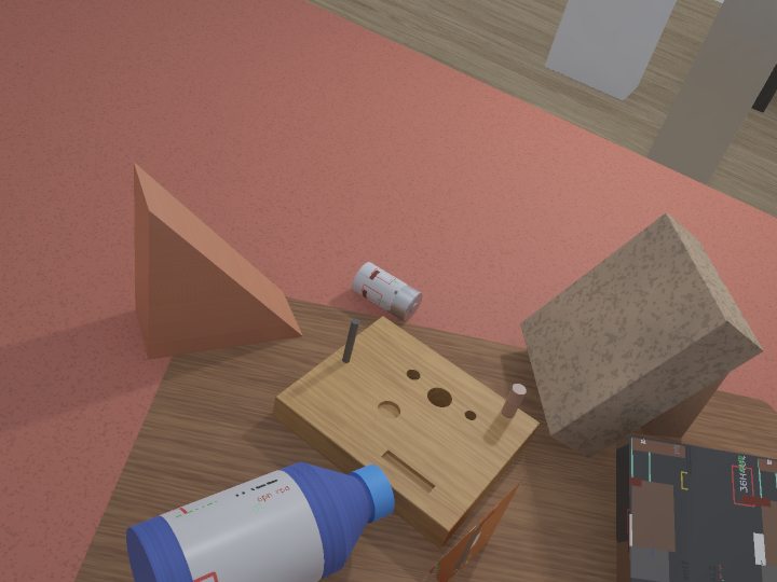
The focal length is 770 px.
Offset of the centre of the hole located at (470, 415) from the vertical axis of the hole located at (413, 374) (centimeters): 4.8
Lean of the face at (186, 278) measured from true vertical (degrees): 0
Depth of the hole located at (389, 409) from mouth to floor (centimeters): 0.4
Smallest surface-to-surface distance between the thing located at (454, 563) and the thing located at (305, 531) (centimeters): 3.7
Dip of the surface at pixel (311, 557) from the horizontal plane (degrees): 61
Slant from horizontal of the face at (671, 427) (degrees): 90
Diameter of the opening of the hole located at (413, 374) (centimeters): 1.0
